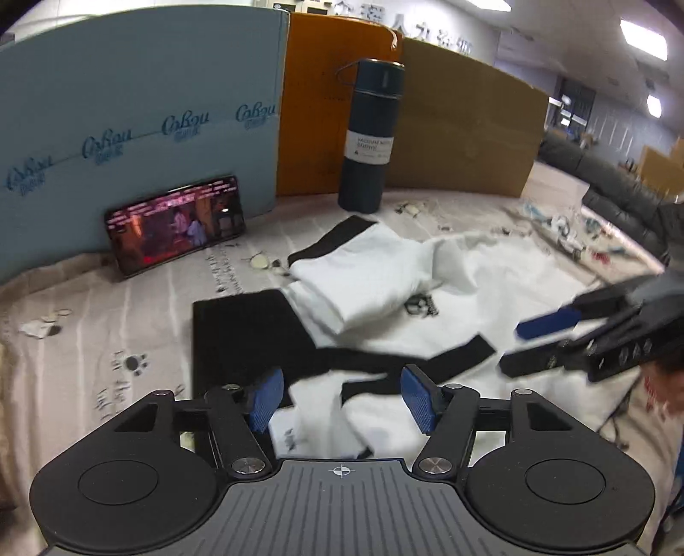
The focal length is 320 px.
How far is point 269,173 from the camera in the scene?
0.391 meters

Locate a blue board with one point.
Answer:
(128, 128)

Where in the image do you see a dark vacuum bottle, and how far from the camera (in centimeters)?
[370,137], 38.9 centimeters

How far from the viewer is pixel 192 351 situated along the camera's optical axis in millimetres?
220

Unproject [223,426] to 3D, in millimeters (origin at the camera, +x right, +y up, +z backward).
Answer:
(-32, -35, -75)

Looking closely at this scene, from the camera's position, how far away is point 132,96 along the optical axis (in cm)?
21.5

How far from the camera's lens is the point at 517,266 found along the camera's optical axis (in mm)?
369

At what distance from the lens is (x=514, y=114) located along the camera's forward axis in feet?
1.736

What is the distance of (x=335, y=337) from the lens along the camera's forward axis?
0.793ft

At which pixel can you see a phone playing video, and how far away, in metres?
(178, 225), 0.314 metres

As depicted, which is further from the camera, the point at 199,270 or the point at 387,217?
the point at 387,217

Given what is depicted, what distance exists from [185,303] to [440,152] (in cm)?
51.7

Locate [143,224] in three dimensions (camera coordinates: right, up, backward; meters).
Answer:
(-0.212, 0.073, -0.286)

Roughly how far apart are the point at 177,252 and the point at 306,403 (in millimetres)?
231

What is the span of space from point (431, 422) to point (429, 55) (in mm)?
560

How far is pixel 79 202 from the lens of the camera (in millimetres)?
231

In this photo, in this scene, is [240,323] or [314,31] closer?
[240,323]

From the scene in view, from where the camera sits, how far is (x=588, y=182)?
137.1 centimetres

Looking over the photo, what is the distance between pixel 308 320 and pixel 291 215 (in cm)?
22.4

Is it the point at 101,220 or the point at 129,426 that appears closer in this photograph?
the point at 129,426
